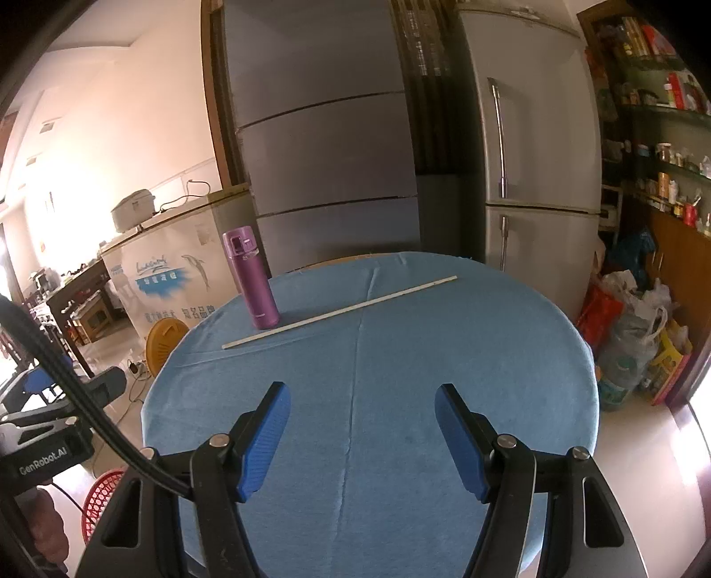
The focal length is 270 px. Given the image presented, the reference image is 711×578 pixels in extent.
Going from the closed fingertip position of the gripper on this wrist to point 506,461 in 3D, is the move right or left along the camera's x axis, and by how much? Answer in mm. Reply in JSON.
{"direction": "right", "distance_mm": 42}

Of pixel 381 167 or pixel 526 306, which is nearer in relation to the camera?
pixel 526 306

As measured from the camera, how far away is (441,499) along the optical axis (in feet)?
0.780

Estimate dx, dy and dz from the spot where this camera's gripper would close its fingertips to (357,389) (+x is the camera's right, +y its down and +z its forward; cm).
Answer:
(-0.5, 7.6, 26.8)

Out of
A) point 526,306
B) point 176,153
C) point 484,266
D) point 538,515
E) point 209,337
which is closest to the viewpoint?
point 538,515

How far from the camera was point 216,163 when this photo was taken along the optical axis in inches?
54.31

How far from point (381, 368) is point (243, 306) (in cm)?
43.4

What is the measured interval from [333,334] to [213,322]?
34.1 centimetres

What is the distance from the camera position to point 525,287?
0.569 meters

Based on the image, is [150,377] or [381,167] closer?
[381,167]

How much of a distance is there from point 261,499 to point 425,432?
22.1 cm

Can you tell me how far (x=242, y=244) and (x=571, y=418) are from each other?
24.26 inches

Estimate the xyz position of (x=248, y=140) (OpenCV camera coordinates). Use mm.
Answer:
(-372, -580, 725)

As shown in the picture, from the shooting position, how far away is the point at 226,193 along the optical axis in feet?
3.341

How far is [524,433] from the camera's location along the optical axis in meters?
0.281

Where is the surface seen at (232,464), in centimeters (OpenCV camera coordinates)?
(-3.8, 4.5, 6.7)

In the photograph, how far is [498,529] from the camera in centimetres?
4.2

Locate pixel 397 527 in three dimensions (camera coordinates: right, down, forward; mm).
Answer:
(39, 223, 218)

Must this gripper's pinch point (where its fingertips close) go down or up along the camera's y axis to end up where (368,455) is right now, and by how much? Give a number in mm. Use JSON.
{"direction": "down", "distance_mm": 136}

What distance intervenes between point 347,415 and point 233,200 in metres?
1.117

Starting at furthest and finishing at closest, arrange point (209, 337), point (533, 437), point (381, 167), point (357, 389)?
point (381, 167), point (209, 337), point (357, 389), point (533, 437)

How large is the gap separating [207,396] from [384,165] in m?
0.765

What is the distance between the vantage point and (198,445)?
1.066ft

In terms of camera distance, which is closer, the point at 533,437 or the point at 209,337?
the point at 533,437

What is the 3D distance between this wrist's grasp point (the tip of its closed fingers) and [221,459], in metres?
0.077

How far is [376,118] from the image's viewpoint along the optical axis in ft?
2.159

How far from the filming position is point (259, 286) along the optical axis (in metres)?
0.530
